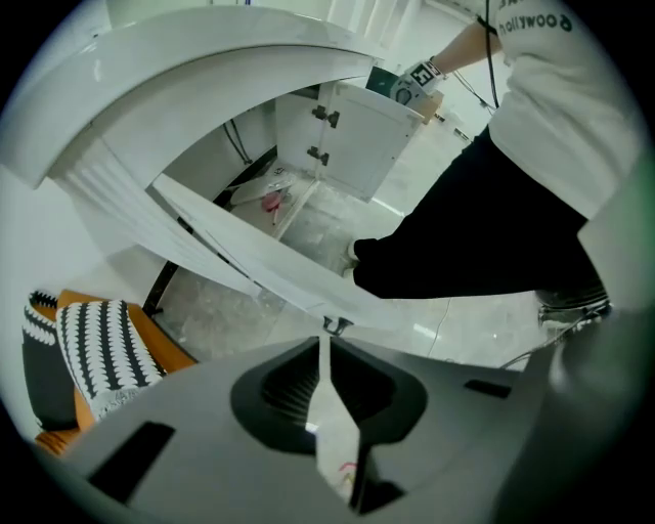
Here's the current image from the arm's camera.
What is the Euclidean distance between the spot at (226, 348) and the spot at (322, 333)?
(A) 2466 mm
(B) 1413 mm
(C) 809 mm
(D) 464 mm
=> (D) 464 mm
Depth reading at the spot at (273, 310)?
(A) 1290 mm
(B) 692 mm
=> (B) 692 mm
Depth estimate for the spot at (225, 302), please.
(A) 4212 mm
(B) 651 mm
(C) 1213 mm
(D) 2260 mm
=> (B) 651 mm
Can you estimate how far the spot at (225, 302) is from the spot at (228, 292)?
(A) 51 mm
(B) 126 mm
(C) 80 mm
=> (A) 51 mm
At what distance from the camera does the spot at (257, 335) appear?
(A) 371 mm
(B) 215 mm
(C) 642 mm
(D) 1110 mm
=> (C) 642 mm
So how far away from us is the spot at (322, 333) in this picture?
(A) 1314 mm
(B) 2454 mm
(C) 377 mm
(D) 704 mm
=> (D) 704 mm
